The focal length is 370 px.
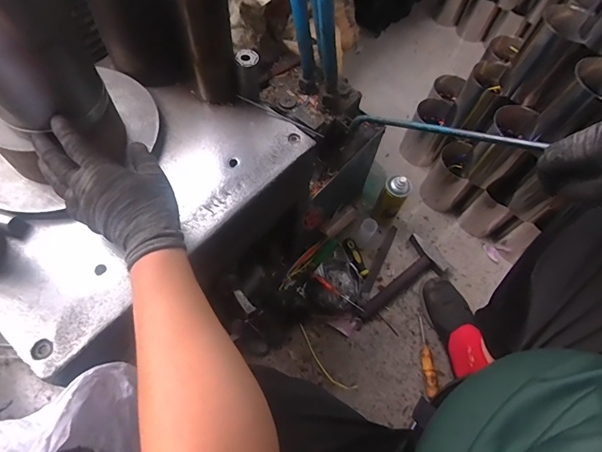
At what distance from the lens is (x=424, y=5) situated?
1.471 meters

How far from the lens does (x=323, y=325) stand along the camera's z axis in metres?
0.865

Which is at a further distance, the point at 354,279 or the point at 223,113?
the point at 354,279

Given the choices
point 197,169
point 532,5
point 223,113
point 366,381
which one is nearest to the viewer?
point 197,169

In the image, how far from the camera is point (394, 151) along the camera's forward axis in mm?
1119

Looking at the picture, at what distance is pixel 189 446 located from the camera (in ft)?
0.890

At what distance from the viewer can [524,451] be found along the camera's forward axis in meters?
0.291

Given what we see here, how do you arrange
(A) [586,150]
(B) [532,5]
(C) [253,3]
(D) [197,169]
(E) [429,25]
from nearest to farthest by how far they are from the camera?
(A) [586,150], (D) [197,169], (C) [253,3], (B) [532,5], (E) [429,25]

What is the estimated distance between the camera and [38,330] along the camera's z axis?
410 millimetres

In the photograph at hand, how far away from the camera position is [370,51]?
134.1cm

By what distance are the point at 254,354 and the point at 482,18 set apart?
1413 mm

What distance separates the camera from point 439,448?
1.198 feet

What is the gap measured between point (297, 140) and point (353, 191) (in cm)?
46.6

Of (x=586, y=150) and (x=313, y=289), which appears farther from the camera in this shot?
(x=313, y=289)

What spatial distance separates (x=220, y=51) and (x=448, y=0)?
50.21 inches

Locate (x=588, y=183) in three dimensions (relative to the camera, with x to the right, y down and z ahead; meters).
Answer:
(0.296, -0.043, 0.378)

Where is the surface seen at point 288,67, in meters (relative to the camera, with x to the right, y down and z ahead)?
(-0.027, -0.336, 0.778)

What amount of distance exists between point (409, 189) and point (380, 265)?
20.9 centimetres

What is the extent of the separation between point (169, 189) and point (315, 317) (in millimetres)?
554

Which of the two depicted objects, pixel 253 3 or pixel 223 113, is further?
pixel 253 3

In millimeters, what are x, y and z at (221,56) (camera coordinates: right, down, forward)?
(-115, -244, 527)

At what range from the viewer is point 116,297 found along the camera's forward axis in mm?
432

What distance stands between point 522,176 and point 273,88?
675 mm
